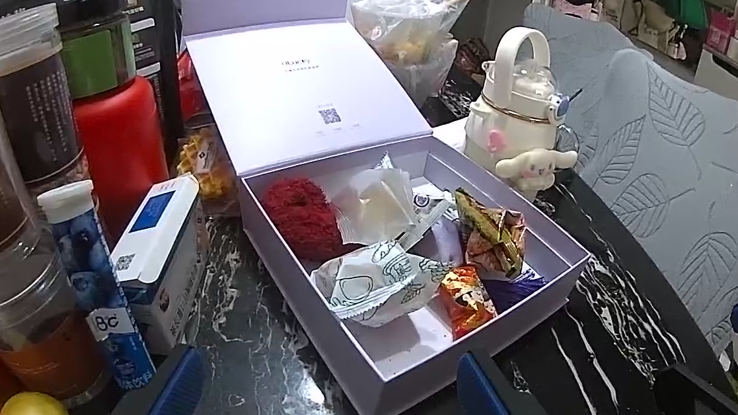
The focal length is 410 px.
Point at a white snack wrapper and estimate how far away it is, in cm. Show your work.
Pixel: (373, 285)
Edges: (370, 245), (398, 317)
Size in the image = sqrt((398 - 370)^2 + (317 - 245)^2) = 77 px
True size ≈ 5.0 cm
Depth = focal length * true size / size in the image = 410 * 5.0 / 77 = 26.6 cm
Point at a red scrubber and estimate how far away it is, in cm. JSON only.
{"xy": [300, 210], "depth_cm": 32.4}
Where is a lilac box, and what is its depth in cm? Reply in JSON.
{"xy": [300, 97], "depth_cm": 40.0}
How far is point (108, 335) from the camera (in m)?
0.206
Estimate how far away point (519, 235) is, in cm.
29.1
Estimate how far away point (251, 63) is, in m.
0.409
